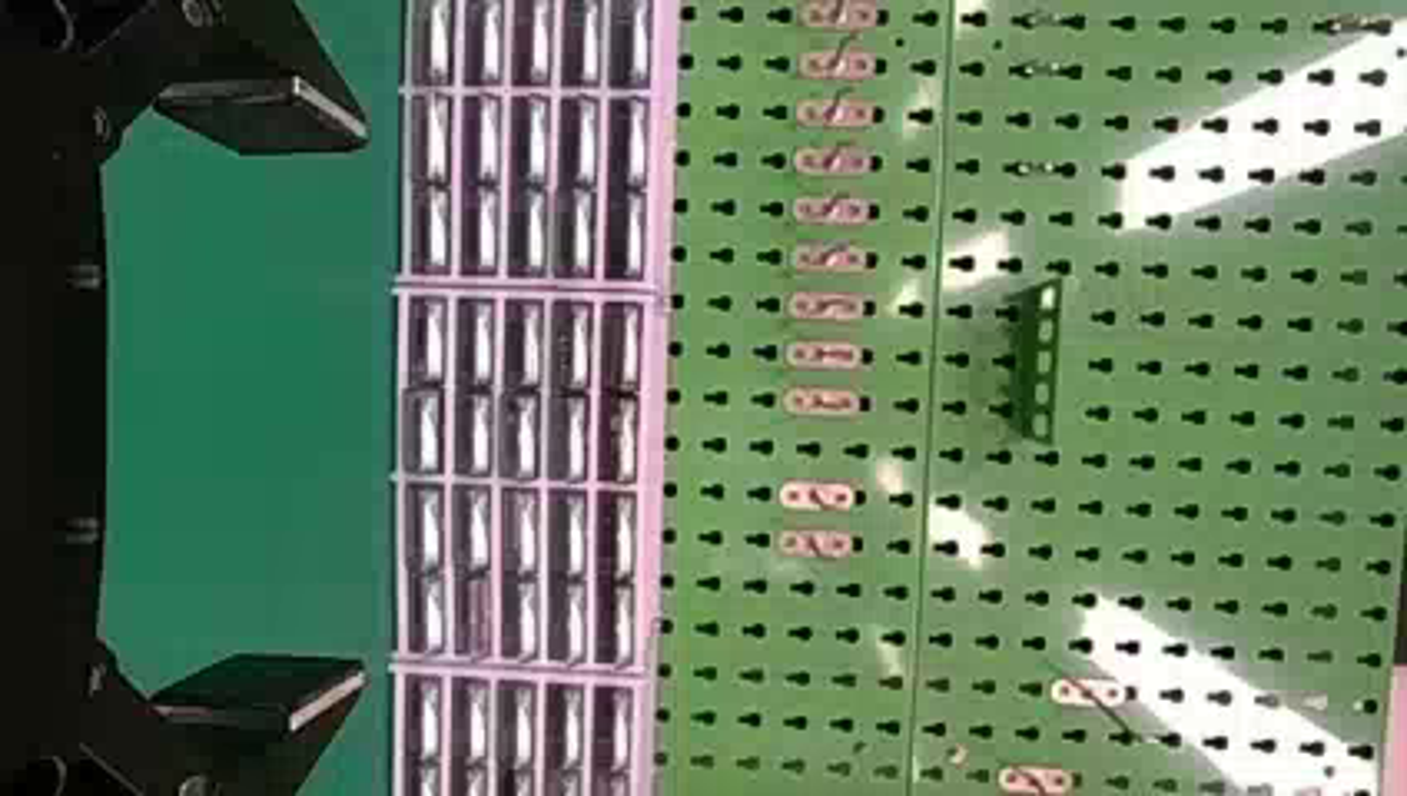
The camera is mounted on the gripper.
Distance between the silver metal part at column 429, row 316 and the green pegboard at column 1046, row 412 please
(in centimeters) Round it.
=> 57 cm.
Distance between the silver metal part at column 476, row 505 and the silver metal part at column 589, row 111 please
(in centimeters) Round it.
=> 35 cm.
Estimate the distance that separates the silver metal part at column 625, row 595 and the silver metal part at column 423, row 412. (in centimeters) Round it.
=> 23 cm.
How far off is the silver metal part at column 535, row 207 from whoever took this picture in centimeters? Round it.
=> 60 cm.
